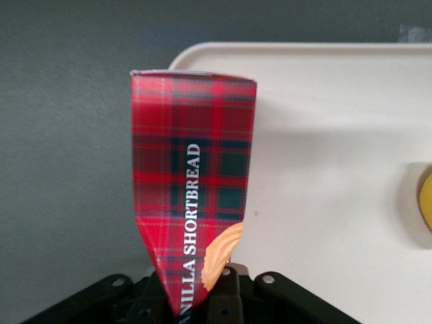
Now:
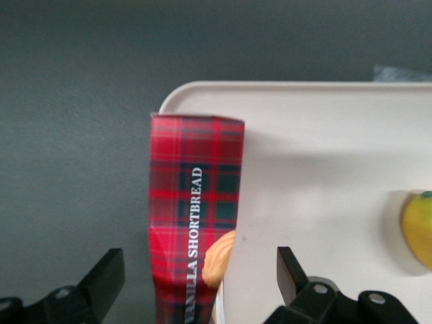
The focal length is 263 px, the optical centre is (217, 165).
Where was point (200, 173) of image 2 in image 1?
moved
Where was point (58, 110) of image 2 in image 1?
[52, 76]
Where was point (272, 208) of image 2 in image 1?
[285, 181]
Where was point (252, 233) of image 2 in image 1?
[265, 208]
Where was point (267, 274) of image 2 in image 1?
[279, 249]
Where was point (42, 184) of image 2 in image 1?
[40, 159]
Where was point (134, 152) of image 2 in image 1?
hidden
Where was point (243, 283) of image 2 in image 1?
[254, 259]
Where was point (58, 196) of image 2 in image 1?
[58, 171]
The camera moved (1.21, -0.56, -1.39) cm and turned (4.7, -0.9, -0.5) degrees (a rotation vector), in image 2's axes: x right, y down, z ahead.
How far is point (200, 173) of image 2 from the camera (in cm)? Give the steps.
In image 1: it moved, so can't triangulate
Estimated depth ≈ 11.1 cm
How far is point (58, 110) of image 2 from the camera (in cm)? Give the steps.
In image 1: (52, 76)
Lens distortion: small
With the camera's turn undone = (52, 76) rotated by (-4.7, 0.9, 0.5) degrees = (62, 99)
Parallax in y = 99 - 110 = -11 px
Pixels from centre = 99 - 165 = -66 px
Depth = (focal length · move down - pixels from centre · move ahead) / parallax = (263 · (-0.56) - (-66) · (-1.39)) / (-11) = (-147.28 - 91.74) / (-11) = -239.02 / (-11) = 21.7 cm
